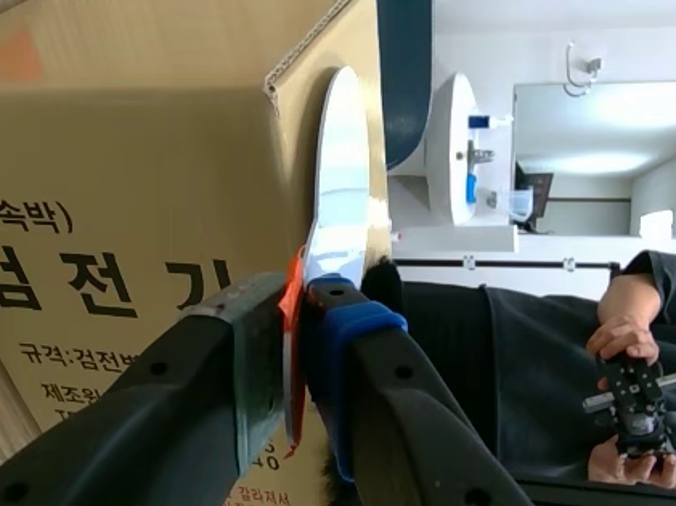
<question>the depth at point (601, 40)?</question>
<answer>2.68 metres.</answer>
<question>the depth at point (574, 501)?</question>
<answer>0.83 metres.</answer>
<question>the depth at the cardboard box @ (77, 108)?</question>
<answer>0.12 metres.</answer>
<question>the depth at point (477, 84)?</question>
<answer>2.85 metres.</answer>
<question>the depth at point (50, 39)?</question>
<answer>0.16 metres.</answer>
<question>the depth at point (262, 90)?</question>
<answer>0.12 metres.</answer>
